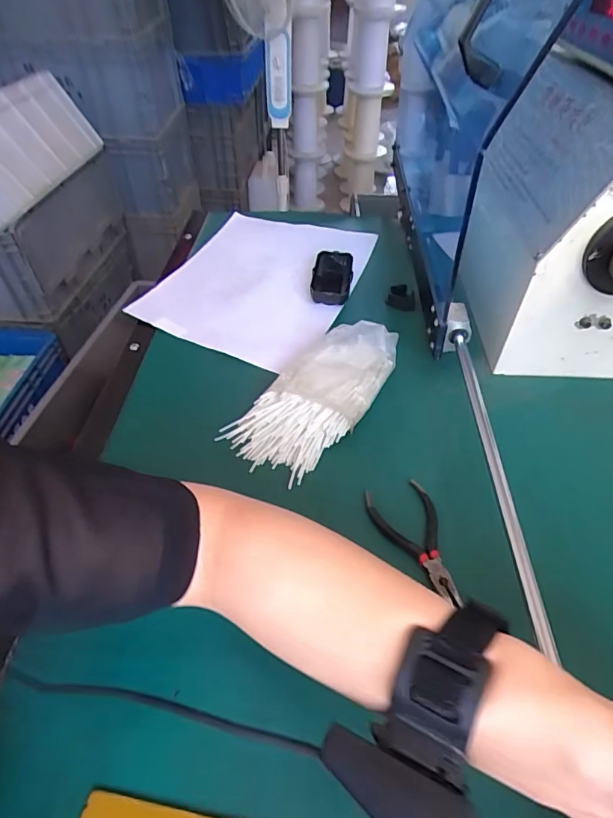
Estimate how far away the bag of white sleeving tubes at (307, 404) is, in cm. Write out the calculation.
Edge pixels: (387, 328), (249, 471)
True size ~ 20.6 cm
Size in pixels = sqrt((387 - 249)**2 + (471 - 328)**2) = 199 px
Focal length ~ 470 px
Depth = focal length * true size / size in pixels = 470 * 20.6 / 199 = 48.7 cm
